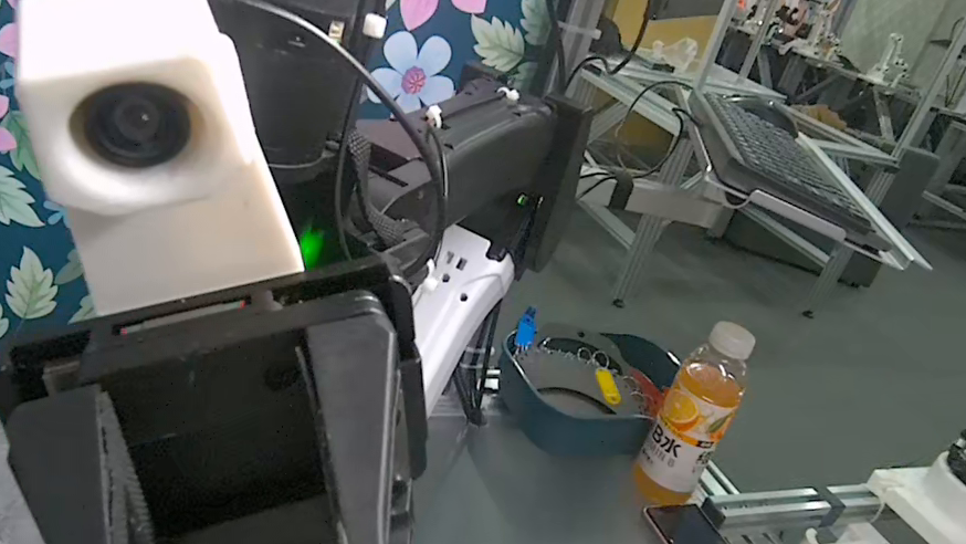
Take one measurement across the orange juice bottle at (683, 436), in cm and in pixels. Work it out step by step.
Actual span ≈ 20.7 cm
Opposite edges: (650, 503), (739, 325)
Apparent span = √((739 - 650)² + (503 - 325)²) = 199 px
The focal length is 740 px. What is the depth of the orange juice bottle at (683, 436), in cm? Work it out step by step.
Depth = focal length · actual span / apparent span = 740 · 20.7 / 199 = 77.0 cm
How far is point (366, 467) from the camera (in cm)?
15.6
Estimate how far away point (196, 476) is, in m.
0.172
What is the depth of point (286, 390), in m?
0.173
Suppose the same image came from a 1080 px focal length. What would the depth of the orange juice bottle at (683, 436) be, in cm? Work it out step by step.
Depth = focal length · actual span / apparent span = 1080 · 20.7 / 199 = 112.3 cm
